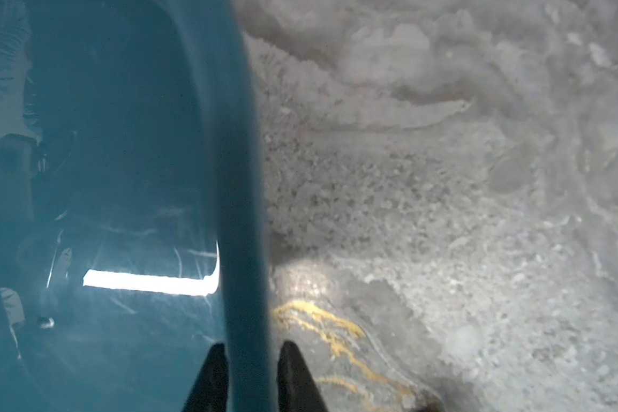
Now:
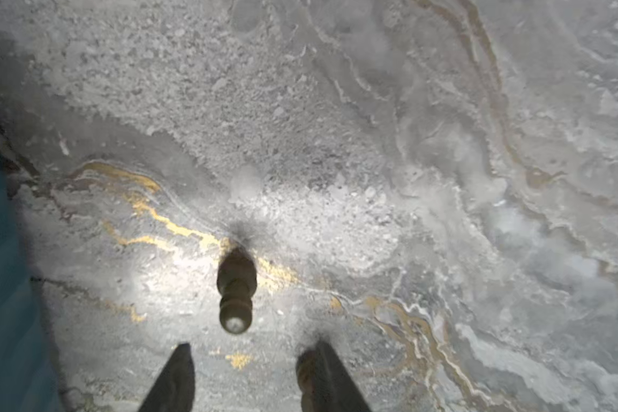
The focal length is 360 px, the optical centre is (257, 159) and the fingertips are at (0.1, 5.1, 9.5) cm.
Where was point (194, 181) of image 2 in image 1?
[404, 333]
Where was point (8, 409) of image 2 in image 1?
out of view
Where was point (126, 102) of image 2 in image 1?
[350, 248]
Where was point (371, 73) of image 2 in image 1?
out of view
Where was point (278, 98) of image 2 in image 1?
[522, 264]
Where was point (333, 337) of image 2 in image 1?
out of view
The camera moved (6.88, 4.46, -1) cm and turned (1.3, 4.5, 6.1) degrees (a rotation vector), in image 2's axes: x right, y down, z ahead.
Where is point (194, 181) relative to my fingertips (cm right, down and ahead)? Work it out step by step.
Match in image 1: (404, 333)
Lens distortion: small
With the camera's turn undone = (404, 333) rotated by (-1.3, -4.5, -6.1) degrees = (391, 323)
Shift in x = 391 - 194 = 197 px
Pixels from centre = 391 - 257 = 134 px
Depth = (focal length * move right - pixels from centre * move ahead) / shift = (360 * 6.88 - 134 * (-1)) / 197 = (2476.8 - (-134)) / 197 = 2610.8 / 197 = 13.3 cm
Right of the camera = (x - centre x) * depth / focal length = (194 - 257) * 13.3 / 360 = -2.3 cm
Down from the camera = (y - centre y) * depth / focal length = (181 - 159) * 13.3 / 360 = 0.8 cm
Offset = (right, down, depth) - fingertips = (-2.3, 0.8, 13.3) - (0.1, 5.1, 9.5) = (-2.4, -4.3, 3.8) cm
Between the fingers? no
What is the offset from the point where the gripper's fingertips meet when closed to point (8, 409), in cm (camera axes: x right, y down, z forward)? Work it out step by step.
Match in image 1: out of view, so can't triangulate
Estimated depth ≈ 10.6 cm
Right of the camera ≈ -7.3 cm
Down from the camera ≈ 6.9 cm
Offset = (right, down, depth) - fingertips = (-7.3, 6.9, 10.6) - (0.1, 5.1, 9.5) = (-7.4, 1.8, 1.1) cm
Between the fingers? no
